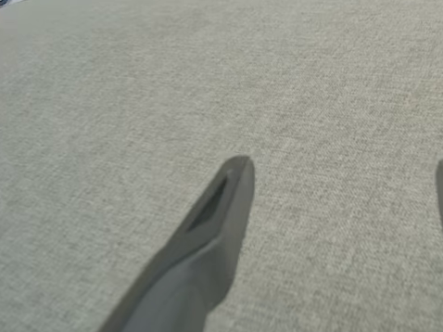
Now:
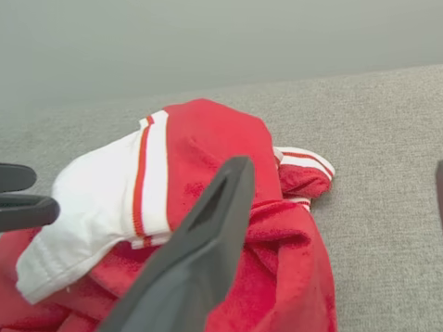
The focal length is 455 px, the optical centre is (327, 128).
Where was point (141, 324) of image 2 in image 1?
on the gripper
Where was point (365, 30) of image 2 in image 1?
out of view
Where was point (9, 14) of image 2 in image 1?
out of view
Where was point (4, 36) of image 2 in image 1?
out of view
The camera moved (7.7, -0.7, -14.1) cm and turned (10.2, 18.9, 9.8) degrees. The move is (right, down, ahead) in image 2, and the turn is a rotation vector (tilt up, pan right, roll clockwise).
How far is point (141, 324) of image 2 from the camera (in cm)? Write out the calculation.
In image 1: it moves with the camera, so can't triangulate
Depth ≈ 6.5 cm
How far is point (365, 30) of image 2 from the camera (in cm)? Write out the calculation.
In image 1: out of view, so can't triangulate
Depth ≈ 64.2 cm
